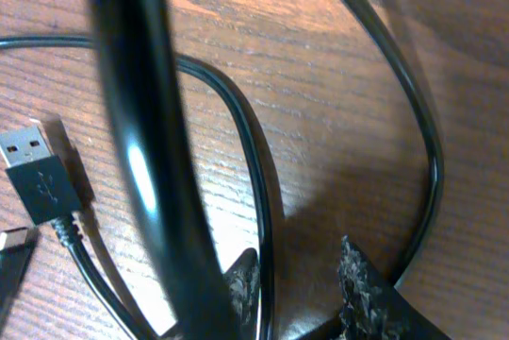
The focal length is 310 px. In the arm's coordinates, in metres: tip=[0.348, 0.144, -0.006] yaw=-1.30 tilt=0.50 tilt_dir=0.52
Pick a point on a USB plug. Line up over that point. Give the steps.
USB plug: at (37, 174)
Going straight down, the gripper lands at: (294, 277)
Offset right in the picture ≈ -0.087 m
Offset up in the picture ≈ 0.033 m
Picture right, in the arm's axes = (cos(yaw), sin(yaw)) = (cos(-1.30), sin(-1.30)) = (0.267, -0.964)
Picture up, in the arm's axes = (-sin(yaw), cos(yaw)) = (0.964, 0.267)
Move = offset right · picture right + offset up · picture up = -0.087 · (0.267, -0.964) + 0.033 · (0.964, 0.267) = (0.009, 0.093) m
Goal = tip + move = (0.348, 0.144) + (0.009, 0.093) = (0.357, 0.237) m
Length of the move = √(0.009² + 0.093²) = 0.093 m
Lined up to begin with (within 0.02 m)? 0.093 ≥ 0.02, so no
